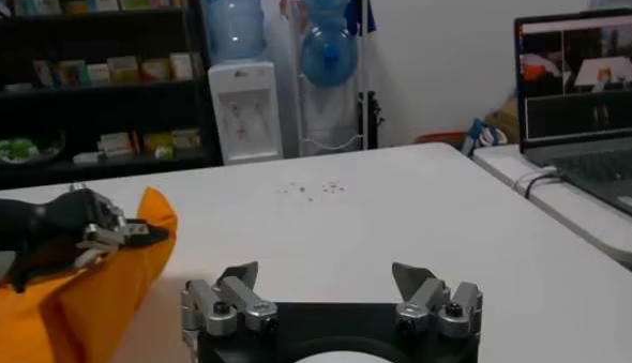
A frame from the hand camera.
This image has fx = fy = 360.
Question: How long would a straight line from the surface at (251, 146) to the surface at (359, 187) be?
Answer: 1.20 meters

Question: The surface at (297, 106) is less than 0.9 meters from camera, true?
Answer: no

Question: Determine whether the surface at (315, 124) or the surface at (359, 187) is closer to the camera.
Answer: the surface at (359, 187)

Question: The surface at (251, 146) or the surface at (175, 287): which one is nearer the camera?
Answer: the surface at (175, 287)

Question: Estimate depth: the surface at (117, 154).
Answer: 1.87 meters

